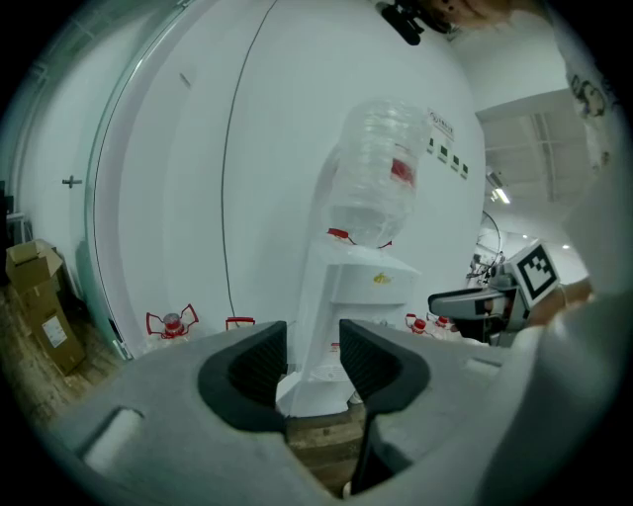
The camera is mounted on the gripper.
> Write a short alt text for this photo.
A fisheye view past a gripper's dark jaws shows a white stand holding a large upside-down clear bottle against a white wall.
> 90 centimetres: is the point at (190,234) farther than that from the camera?
No.
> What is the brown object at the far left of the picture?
An open cardboard box
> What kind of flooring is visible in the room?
Wood-look flooring
